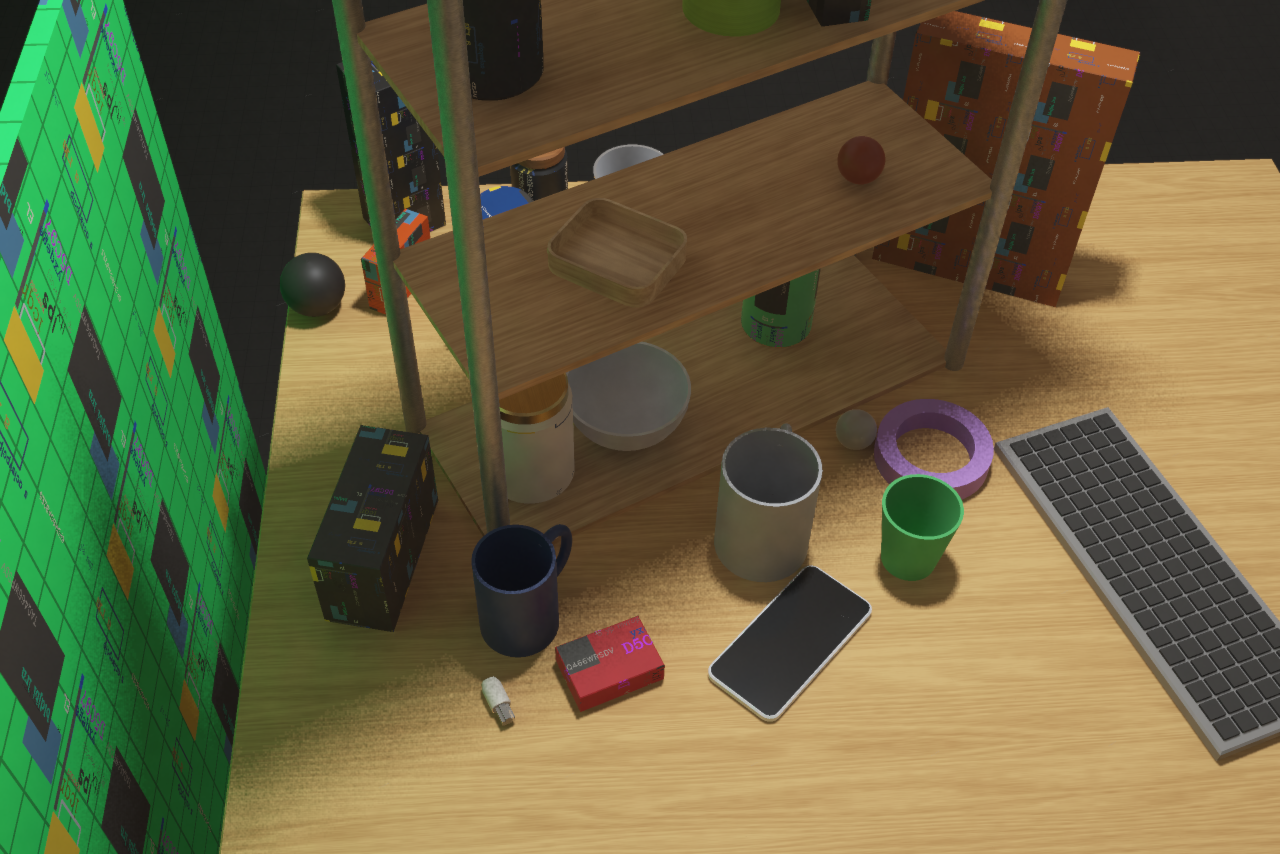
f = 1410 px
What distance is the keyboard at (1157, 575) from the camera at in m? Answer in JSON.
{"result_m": 1.27}
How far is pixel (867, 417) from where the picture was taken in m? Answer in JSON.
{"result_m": 1.36}
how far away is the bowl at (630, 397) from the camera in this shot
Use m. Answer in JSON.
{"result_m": 1.40}
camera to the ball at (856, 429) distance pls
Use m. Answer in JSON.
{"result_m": 1.35}
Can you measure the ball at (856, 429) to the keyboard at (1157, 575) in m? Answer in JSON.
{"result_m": 0.30}
